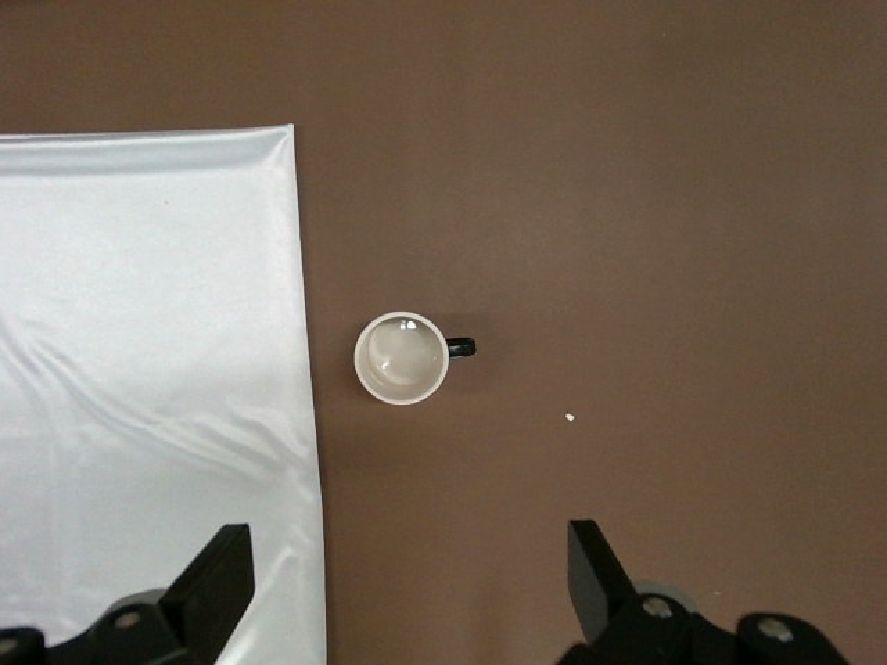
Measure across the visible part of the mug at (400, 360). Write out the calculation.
True span ~ 10.4 cm
Opposite edges: (381, 399), (422, 317)
Apparent span = sqrt((422 - 381)**2 + (399 - 317)**2) = 92 px
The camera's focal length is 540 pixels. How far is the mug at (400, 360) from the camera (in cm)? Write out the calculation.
Distance from the camera = focal length * true span / apparent span = 540 * 10.4 / 92 = 61.0 cm
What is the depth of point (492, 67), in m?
0.607
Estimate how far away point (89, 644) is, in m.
0.098
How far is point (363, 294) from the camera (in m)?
0.622
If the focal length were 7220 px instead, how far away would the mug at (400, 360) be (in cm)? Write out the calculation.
Distance from the camera = focal length * true span / apparent span = 7220 * 10.4 / 92 = 816.2 cm
